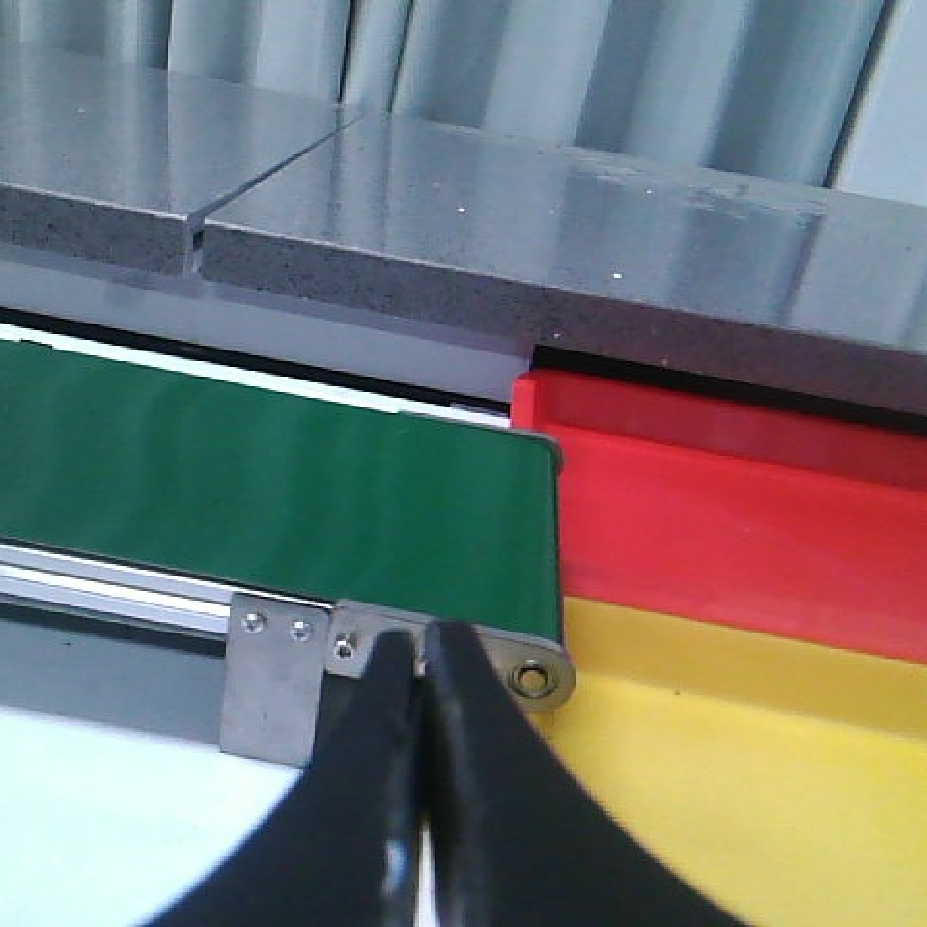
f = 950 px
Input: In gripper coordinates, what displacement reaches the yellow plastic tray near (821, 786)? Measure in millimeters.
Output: 148 millimeters to the right / 179 millimeters down / 197 millimeters forward.
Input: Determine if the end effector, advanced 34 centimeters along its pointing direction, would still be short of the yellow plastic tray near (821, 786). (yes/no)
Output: no
